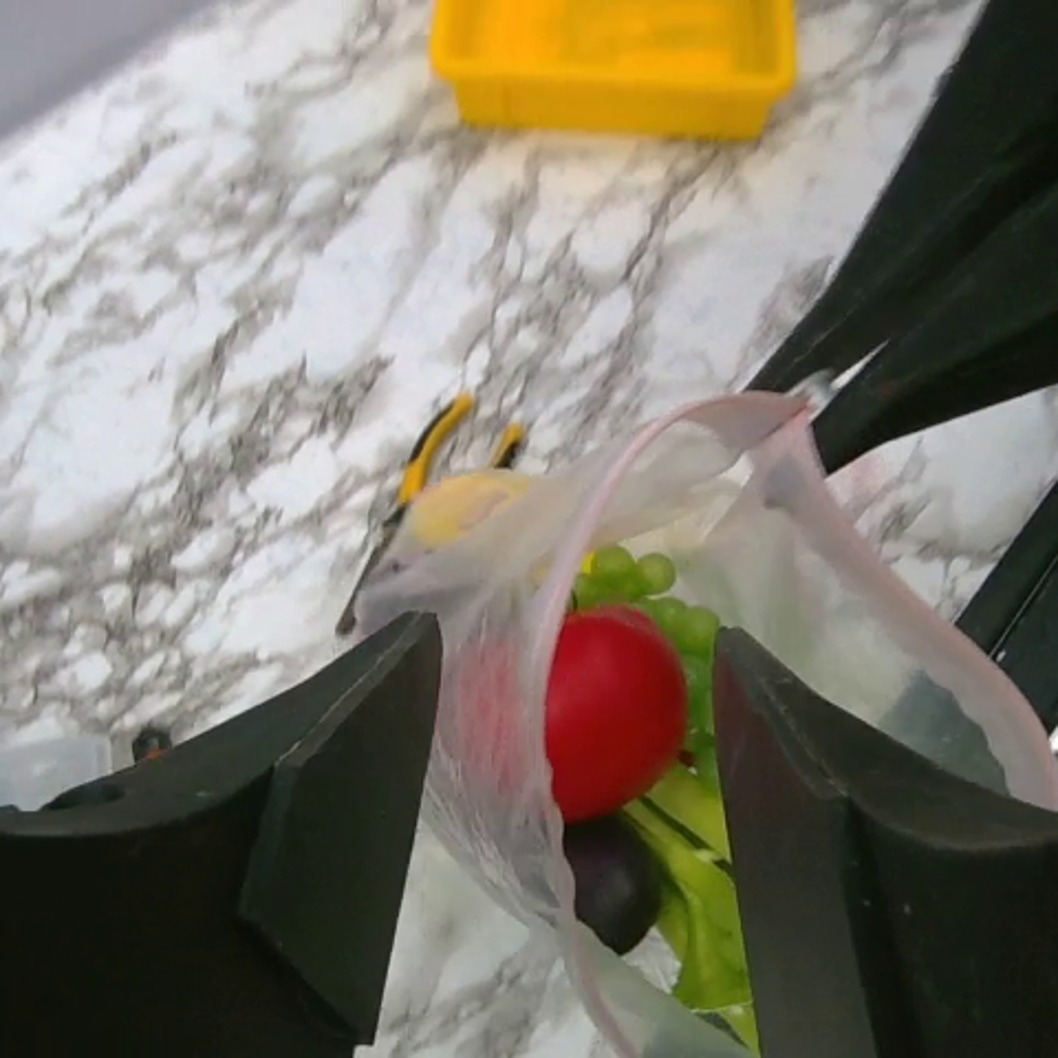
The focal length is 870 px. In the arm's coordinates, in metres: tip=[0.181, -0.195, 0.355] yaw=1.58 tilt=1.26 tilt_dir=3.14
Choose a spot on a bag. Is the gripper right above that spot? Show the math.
Bag: pixel (715, 486)
Where the gripper would land: (571, 753)
Gap right in the picture ≈ 0.034 m
Gap up in the picture ≈ 0.052 m
Picture right, in the arm's axes = (cos(yaw), sin(yaw)) = (cos(1.58), sin(1.58)) = (-0.009, 1.000)
Picture up, in the arm's axes = (-sin(yaw), cos(yaw)) = (-1.000, -0.009)
Move = gap right · picture right + gap up · picture up = 0.034 · (-0.009, 1.000) + 0.052 · (-1.000, -0.009) = (-0.052, 0.034) m
Target = tip + move = (0.181, -0.195) + (-0.052, 0.034) = (0.129, -0.161) m
Length of the move = √((-0.052)² + 0.034²) = 0.062 m
Lined up (within 0.02 m)? 0.062 ≥ 0.02, so no
